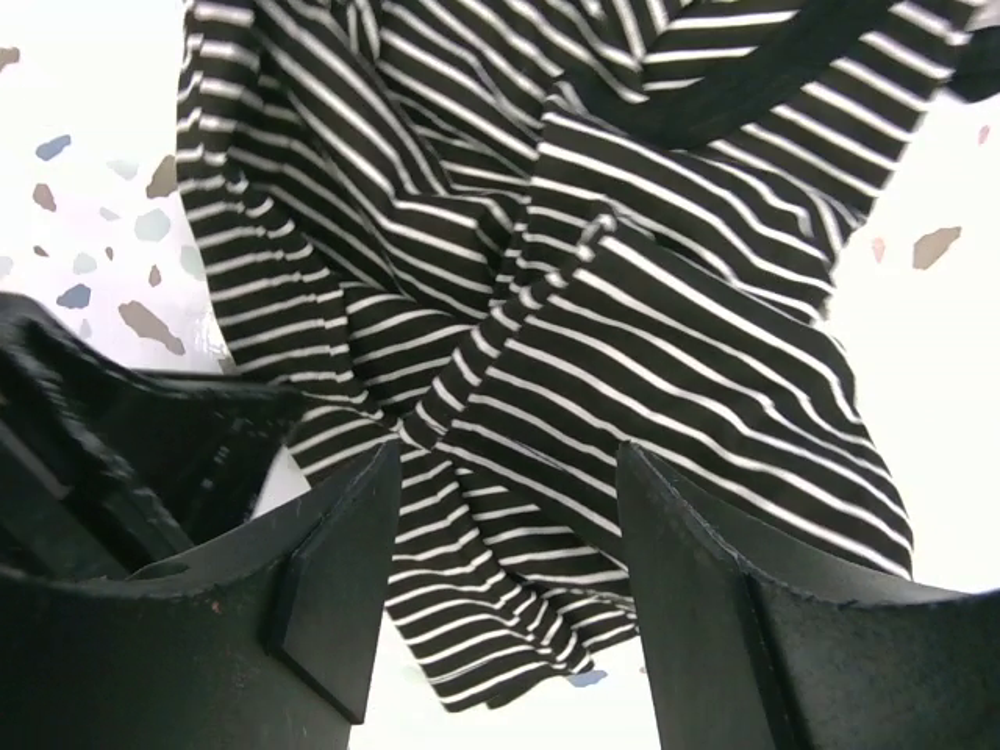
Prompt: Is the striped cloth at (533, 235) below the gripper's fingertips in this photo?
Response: No.

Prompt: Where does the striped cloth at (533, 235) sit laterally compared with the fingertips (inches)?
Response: 0.3 in to the right.

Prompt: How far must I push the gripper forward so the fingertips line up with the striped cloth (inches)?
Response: Roughly 3.5 in.

